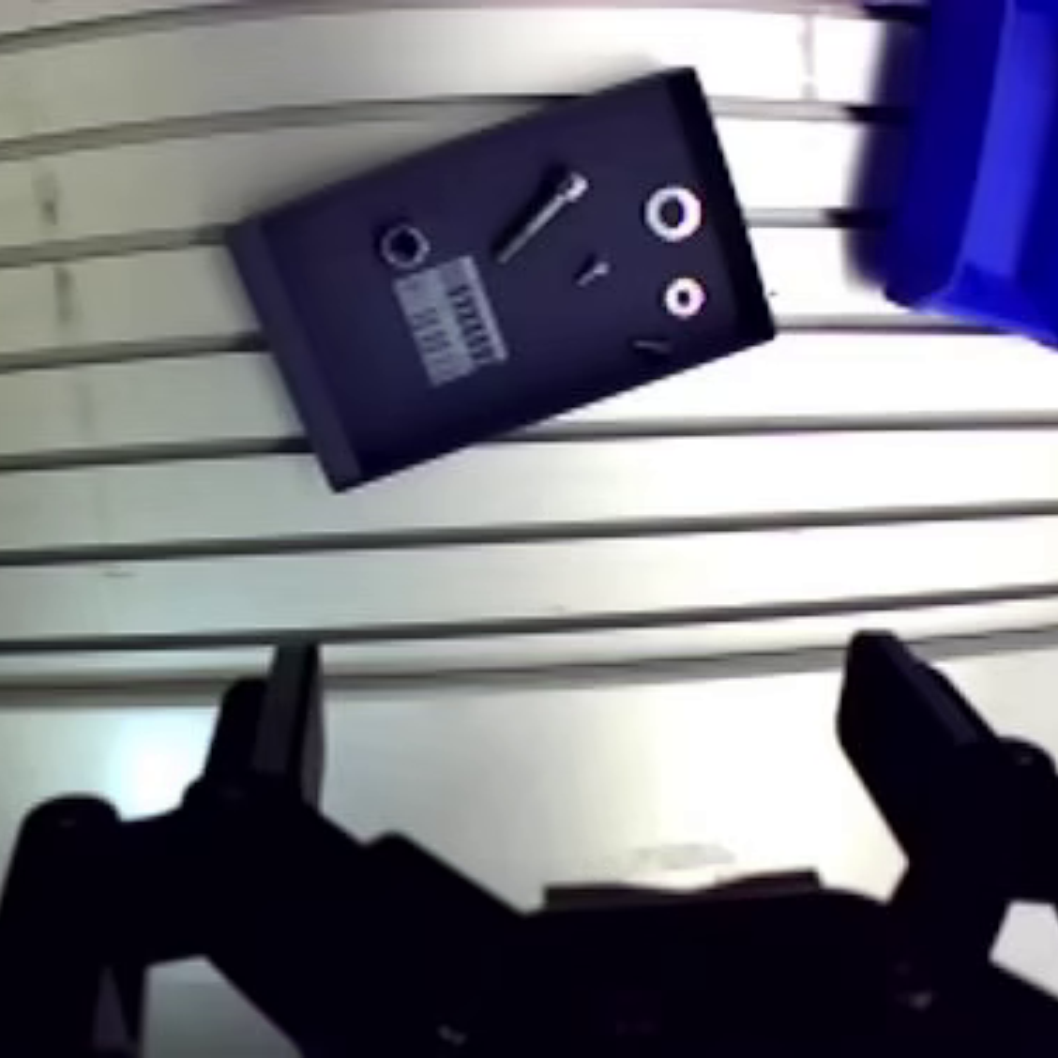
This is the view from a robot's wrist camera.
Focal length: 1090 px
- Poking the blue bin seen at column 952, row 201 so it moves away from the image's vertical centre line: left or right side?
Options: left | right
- left
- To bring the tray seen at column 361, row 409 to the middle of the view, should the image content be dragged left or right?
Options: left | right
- right
